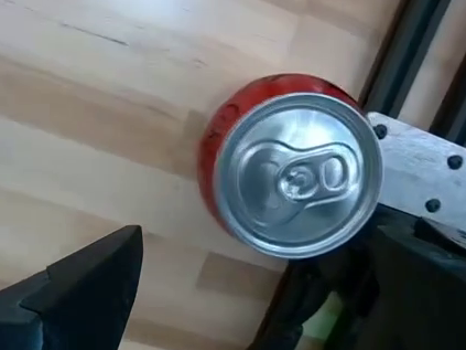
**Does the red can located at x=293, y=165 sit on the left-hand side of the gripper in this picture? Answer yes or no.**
no

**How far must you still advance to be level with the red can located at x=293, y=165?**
0.011 m

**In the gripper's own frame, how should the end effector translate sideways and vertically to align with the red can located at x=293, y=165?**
right: 0.011 m / up: 0.021 m

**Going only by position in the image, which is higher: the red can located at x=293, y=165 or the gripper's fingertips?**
the red can located at x=293, y=165

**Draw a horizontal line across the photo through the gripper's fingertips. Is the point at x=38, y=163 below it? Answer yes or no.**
no

